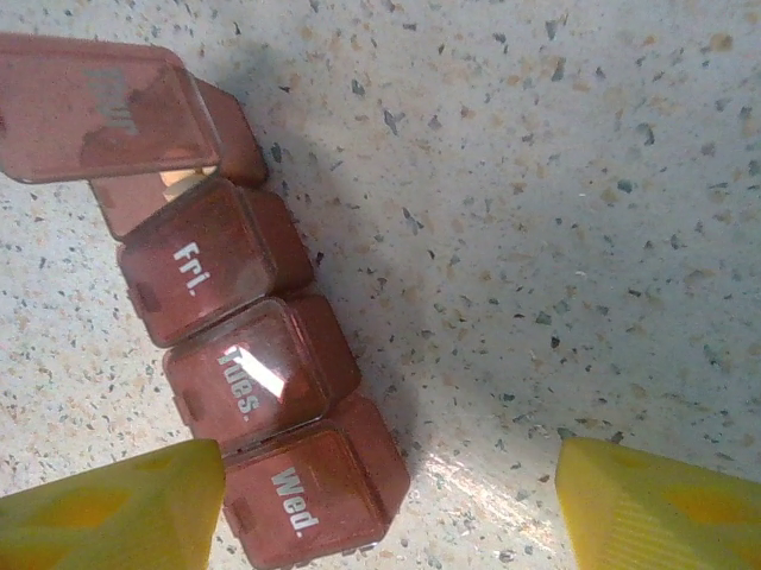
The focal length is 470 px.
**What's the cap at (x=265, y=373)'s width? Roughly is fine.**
Approximately 3 cm

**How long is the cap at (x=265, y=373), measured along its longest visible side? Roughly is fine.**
Approximately 4 cm

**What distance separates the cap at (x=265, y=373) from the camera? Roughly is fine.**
Approximately 10 cm

